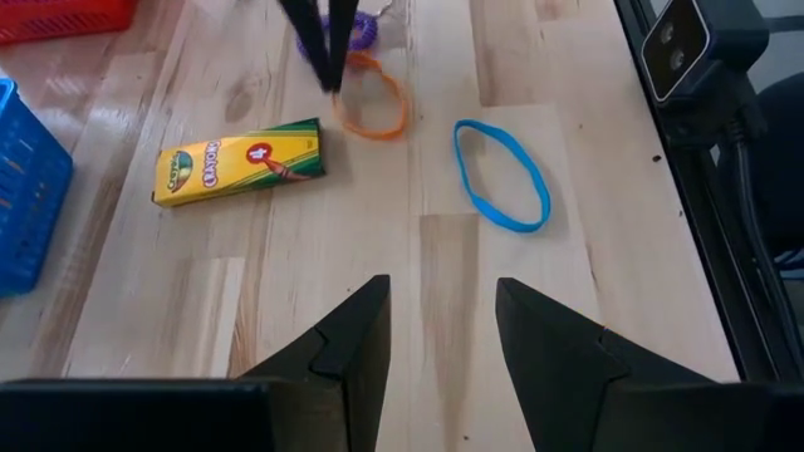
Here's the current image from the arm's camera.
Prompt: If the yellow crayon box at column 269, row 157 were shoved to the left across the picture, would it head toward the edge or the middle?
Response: the edge

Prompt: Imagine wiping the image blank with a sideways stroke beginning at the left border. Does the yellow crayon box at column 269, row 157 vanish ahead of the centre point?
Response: yes

